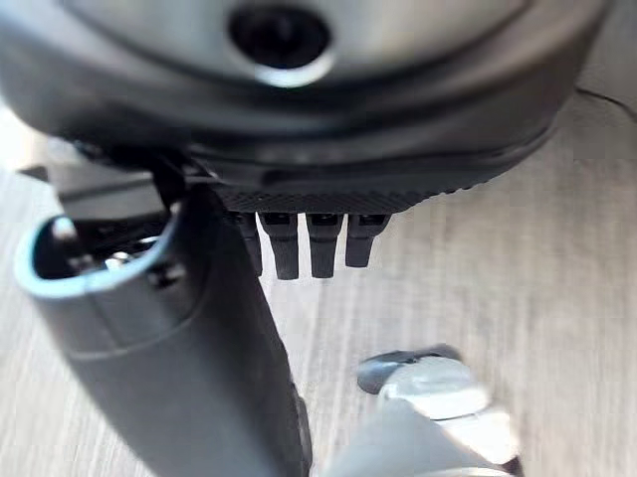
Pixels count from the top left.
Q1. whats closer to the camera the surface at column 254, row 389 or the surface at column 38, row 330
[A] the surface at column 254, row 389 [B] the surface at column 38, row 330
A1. A

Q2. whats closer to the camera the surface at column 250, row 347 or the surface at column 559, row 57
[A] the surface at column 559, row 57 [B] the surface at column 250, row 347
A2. A

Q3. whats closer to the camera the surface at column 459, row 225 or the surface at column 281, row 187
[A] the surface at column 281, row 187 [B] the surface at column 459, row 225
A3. A

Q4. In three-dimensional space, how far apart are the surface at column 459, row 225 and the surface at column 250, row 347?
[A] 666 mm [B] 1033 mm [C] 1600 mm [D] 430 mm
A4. A

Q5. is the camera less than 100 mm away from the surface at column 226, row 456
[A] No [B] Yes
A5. B

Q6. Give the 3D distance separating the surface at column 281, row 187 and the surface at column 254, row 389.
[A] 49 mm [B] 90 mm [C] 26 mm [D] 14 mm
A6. A

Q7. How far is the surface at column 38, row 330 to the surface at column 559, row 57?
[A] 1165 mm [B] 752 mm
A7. A

